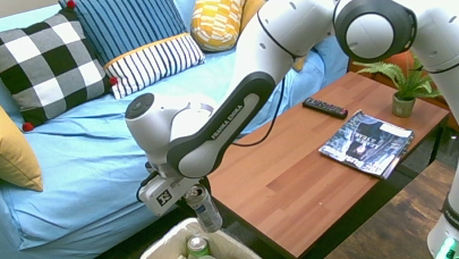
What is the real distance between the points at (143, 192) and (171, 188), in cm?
6.3
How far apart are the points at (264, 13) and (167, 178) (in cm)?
42.4
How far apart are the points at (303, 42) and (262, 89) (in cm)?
10.2
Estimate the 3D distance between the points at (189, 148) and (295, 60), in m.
0.240
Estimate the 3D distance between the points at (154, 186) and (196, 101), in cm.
21.3
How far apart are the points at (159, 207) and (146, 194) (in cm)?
4.7
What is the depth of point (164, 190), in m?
0.966
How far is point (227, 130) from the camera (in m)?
0.782
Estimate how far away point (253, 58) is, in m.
0.749
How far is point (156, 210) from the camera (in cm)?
96.7
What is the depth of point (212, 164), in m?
0.815
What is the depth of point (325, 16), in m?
0.722
